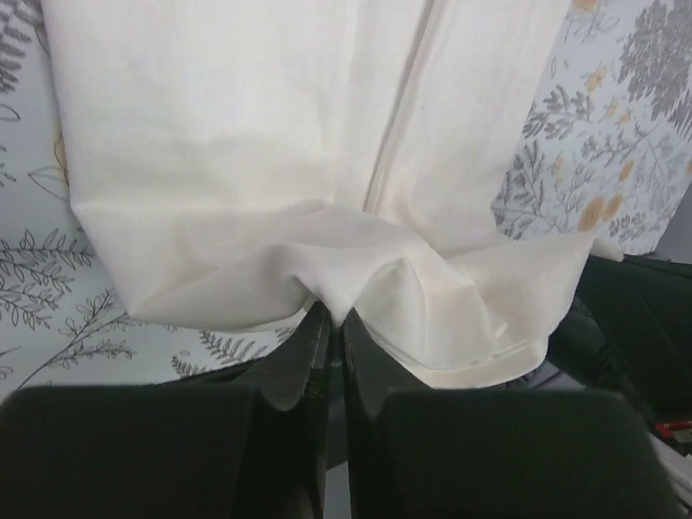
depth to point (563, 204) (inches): 14
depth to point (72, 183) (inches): 6
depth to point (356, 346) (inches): 4
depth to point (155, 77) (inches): 6
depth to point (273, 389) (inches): 3
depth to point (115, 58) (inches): 5
